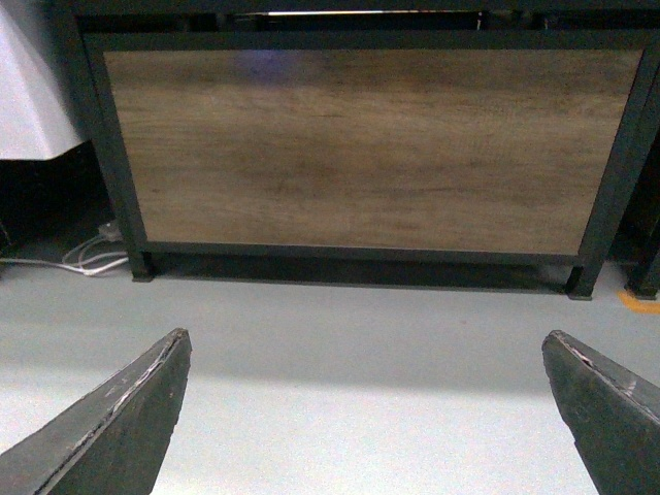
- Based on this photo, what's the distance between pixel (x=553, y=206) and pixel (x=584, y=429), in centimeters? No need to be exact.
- 85 cm
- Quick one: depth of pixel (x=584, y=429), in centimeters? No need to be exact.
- 9 cm
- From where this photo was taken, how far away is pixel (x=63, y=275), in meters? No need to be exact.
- 1.07 m
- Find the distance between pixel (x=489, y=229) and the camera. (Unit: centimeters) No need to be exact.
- 86 cm
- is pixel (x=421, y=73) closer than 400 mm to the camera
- no
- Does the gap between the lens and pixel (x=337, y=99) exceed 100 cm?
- no
